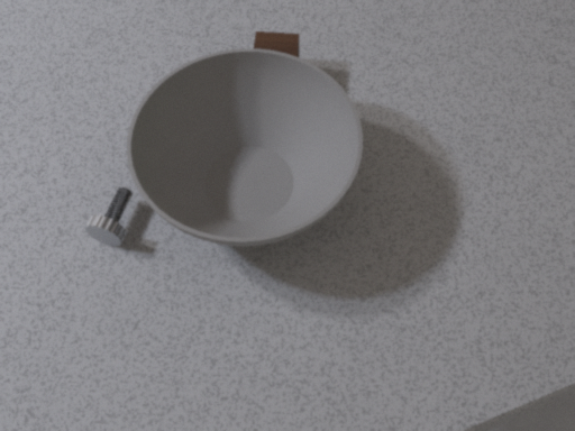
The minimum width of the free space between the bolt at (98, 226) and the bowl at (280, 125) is 2 cm.
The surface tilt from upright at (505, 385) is 90°.
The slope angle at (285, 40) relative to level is 0°.
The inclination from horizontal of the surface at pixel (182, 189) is 43°.
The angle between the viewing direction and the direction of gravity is 30°.
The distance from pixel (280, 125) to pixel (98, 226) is 14 cm.
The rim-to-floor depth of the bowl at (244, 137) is 5 cm.
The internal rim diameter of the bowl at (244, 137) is 13 cm.
